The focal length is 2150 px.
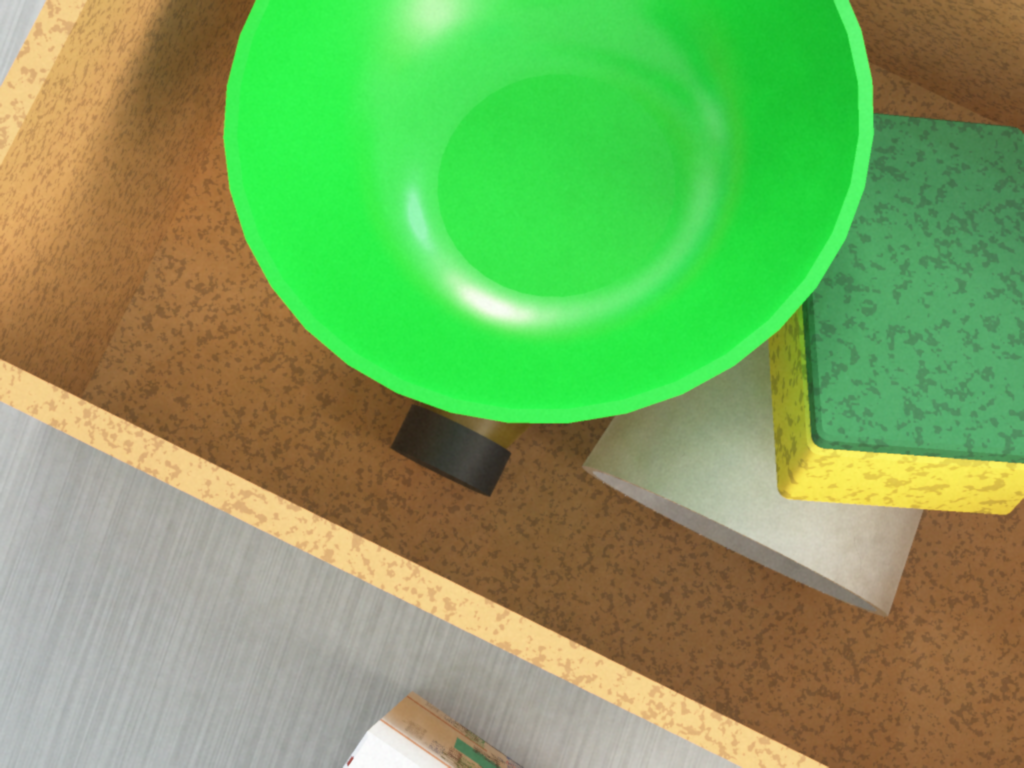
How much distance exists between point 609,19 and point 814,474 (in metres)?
0.123

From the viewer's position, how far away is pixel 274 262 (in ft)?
1.514

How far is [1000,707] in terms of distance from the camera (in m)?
0.594

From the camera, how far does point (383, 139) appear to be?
1.673 feet

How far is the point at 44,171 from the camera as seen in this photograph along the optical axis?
0.469m

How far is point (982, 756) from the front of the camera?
1.943ft

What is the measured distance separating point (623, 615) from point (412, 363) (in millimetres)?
149

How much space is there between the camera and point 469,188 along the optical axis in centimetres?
51.0

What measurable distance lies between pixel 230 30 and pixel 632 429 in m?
0.152

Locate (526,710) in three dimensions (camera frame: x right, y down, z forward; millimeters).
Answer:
(4, 91, 596)

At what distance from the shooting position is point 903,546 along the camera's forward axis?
536 mm

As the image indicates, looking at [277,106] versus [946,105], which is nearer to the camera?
[277,106]

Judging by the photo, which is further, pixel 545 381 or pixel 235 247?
pixel 235 247

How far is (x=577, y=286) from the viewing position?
1.643 ft

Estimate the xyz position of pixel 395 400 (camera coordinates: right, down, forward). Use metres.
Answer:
(-0.033, 0.005, 0.602)

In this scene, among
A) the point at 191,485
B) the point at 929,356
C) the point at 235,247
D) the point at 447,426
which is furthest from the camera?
the point at 235,247

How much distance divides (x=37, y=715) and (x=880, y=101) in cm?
29.3
